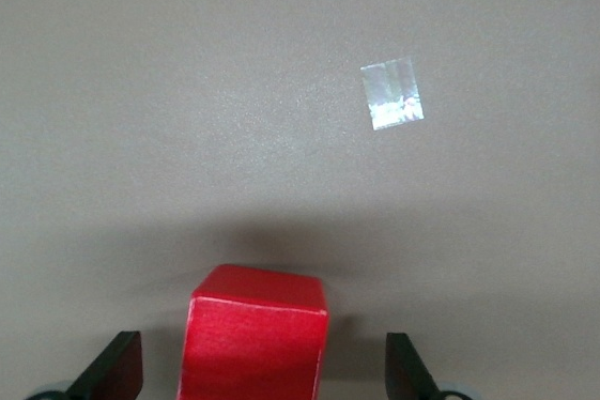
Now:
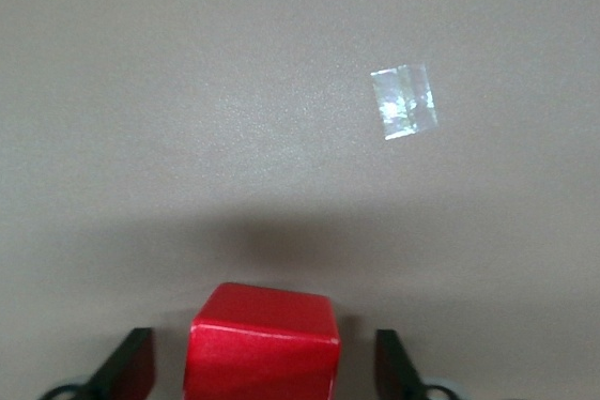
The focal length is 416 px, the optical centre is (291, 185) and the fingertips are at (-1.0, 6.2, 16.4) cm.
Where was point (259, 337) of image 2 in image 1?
[253, 309]
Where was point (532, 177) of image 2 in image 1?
[512, 167]
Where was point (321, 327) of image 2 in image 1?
[311, 300]
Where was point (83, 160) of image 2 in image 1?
[89, 148]
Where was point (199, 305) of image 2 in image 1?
[197, 286]
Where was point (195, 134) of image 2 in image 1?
[194, 124]
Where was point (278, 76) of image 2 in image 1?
[273, 70]
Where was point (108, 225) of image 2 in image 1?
[112, 210]
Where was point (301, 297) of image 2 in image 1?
[294, 277]
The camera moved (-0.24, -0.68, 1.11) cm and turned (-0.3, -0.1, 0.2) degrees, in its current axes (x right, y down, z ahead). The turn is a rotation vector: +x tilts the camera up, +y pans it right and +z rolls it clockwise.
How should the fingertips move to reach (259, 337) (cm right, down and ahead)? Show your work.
In image 1: (253, 309)
Lens distortion: small
Without the rotation = (253, 309) rotated by (0.3, 0.1, -0.2) degrees = (254, 307)
Parallax in y = 307 - 337 = -30 px
Pixels from centre = 307 - 185 = 122 px
Depth = (focal length × move down - pixels from centre × move ahead) / parallax = (416 × (-0.68) - 122 × 1.11) / (-30) = (-282.88 - 135.42) / (-30) = -418.3 / (-30) = 13.9 cm
Right of the camera = (x - centre x) × depth / focal length = (259 - 291) × 13.9 / 416 = -1.1 cm
Down from the camera = (y - centre y) × depth / focal length = (337 - 185) × 13.9 / 416 = 5.1 cm
Offset = (right, down, depth) - fingertips = (-1.1, 5.1, 13.9) - (-1.0, 6.2, 16.4) = (-0.1, -1.1, -2.5) cm
Between the fingers? maybe
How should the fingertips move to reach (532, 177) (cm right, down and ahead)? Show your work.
In image 1: (512, 167)
Lens distortion: small
Without the rotation = (512, 167) rotated by (0.3, 0.1, -0.2) degrees = (513, 164)
Parallax in x = 513 - 532 = -19 px
Pixels from centre = 513 - 291 = 222 px
Depth = (focal length × move right - pixels from centre × move ahead) / parallax = (416 × (-0.24) - 222 × 1.11) / (-19) = (-99.84 - 246.42) / (-19) = -346.26 / (-19) = 18.2 cm
Right of the camera ≈ 10.7 cm
Down from the camera ≈ -0.4 cm
Offset = (right, down, depth) - fingertips = (10.7, -0.4, 18.2) - (-1.0, 6.2, 16.4) = (11.7, -6.6, 1.8) cm
Between the fingers? no
